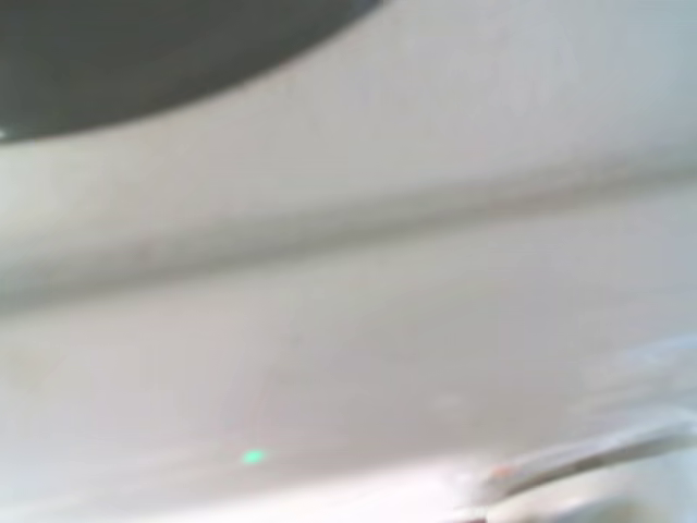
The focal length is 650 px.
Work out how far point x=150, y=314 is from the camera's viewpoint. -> Approx. 8.1 cm.
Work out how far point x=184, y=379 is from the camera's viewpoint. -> Approx. 8.2 cm.
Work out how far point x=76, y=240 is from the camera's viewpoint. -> Approx. 8.4 cm.
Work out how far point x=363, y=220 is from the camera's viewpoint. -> Approx. 8.8 cm.
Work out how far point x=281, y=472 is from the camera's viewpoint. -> Approx. 8.7 cm.
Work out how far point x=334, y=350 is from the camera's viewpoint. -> Approx. 8.5 cm.
